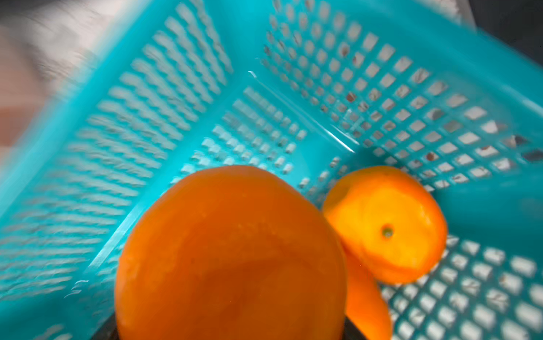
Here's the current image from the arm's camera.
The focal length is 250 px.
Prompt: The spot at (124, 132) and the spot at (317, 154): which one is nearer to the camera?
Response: The spot at (124, 132), it seems.

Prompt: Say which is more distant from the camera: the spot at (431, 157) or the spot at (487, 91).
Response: I'd go with the spot at (431, 157).

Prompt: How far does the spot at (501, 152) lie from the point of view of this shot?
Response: It's about 0.154 m away.

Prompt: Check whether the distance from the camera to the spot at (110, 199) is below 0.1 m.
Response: nope

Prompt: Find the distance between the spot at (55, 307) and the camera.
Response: Somewhere near 0.193 m.

